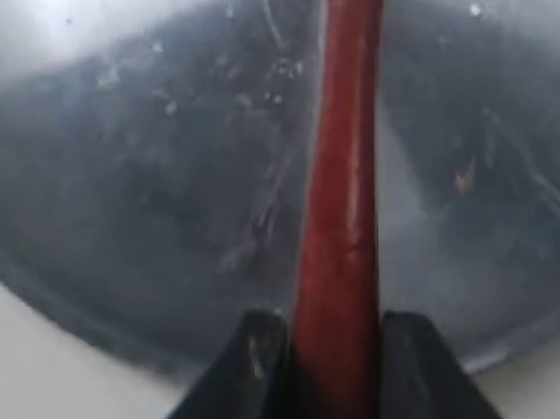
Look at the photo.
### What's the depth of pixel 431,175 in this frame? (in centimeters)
18.1 cm

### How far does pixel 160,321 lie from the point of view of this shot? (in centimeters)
17.0 cm

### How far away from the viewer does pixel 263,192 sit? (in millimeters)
178 mm

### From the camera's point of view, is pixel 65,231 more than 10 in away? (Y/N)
N

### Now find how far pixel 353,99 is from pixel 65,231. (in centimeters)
8.1 cm

